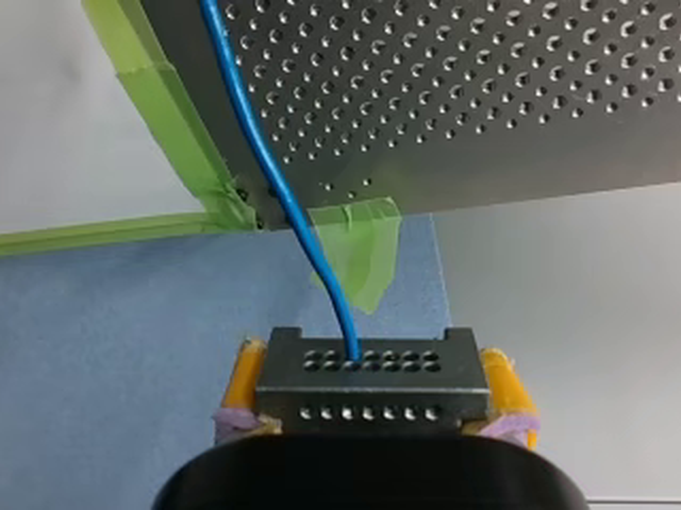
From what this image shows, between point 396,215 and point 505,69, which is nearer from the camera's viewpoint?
point 505,69

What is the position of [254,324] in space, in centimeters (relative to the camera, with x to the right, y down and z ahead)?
(-9.3, 7.5, 69.5)

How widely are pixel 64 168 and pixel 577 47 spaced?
0.394 m

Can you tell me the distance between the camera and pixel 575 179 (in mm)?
439

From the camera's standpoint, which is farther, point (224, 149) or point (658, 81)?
point (224, 149)

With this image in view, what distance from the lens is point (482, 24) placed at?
37.2 cm

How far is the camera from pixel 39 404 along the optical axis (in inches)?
29.48

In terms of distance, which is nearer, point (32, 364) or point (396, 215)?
point (396, 215)

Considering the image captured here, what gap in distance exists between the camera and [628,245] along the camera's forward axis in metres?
0.630

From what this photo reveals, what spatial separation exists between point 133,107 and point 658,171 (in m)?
0.364

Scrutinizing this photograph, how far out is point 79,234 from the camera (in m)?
0.592

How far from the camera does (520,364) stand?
0.701 meters

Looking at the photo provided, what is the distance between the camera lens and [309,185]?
1.598ft

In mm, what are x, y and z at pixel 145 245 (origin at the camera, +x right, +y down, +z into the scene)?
(-200, -10, 668)

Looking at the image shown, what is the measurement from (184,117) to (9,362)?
1.428ft

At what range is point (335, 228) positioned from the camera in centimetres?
51.6

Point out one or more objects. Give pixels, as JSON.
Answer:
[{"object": "black connector", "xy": [369, 383]}]

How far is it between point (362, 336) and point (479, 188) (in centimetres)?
28.6
